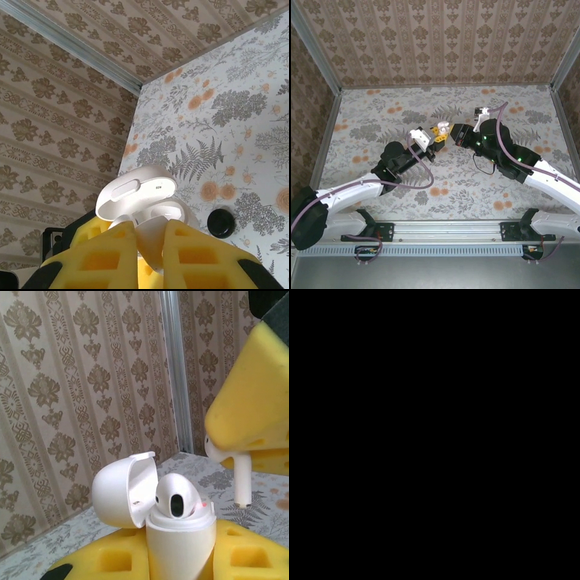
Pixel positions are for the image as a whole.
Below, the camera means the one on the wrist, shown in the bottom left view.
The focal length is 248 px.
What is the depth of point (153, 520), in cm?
6.8
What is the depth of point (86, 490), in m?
0.650
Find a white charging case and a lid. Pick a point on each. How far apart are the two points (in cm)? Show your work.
White charging case: pixel (178, 552), depth ≈ 6.4 cm
Lid: pixel (123, 490), depth ≈ 6.6 cm
Offset in the image plane ≈ 2.1 cm
Depth offset = 6.6 − 6.4 = 0.2 cm
Distance = √(offset in the image plane² + depth offset²) = √(2.1² + 0.2²) = 2.1 cm
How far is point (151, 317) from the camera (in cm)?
73.2
